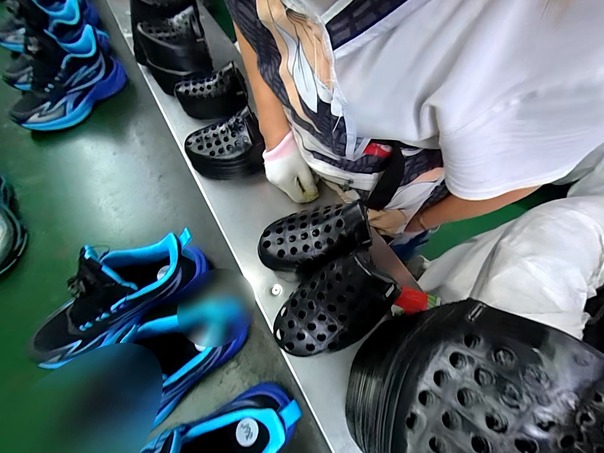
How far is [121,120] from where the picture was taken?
2.034 ft

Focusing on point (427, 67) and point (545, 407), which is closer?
point (545, 407)

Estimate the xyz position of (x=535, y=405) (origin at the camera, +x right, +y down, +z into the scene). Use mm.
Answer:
(128, 98, 147)

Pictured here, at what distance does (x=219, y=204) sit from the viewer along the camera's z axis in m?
0.49

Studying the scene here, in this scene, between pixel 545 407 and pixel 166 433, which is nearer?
pixel 545 407

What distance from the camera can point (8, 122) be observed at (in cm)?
59.9

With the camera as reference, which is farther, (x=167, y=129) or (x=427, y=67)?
(x=167, y=129)

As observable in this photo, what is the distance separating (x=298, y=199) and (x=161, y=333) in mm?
287

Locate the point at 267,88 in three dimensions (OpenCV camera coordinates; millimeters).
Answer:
(-54, -212, 411)

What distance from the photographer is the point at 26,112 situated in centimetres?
56.7

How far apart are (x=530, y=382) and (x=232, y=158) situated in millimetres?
465

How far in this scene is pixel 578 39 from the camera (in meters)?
0.13

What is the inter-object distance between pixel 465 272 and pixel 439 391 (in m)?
0.47

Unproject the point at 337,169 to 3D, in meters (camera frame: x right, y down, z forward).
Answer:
(0.054, -0.086, 0.403)

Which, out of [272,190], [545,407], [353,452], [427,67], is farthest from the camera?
[272,190]

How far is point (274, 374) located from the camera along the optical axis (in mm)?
384

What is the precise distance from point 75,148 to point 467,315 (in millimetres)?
760

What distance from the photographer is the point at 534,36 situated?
5.62 inches

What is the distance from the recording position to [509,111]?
0.600 feet

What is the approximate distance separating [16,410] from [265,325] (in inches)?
14.51

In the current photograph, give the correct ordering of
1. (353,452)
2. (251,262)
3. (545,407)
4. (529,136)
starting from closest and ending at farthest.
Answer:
(545,407), (529,136), (353,452), (251,262)

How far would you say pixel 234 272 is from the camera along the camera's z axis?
0.44m

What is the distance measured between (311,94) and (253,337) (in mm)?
344
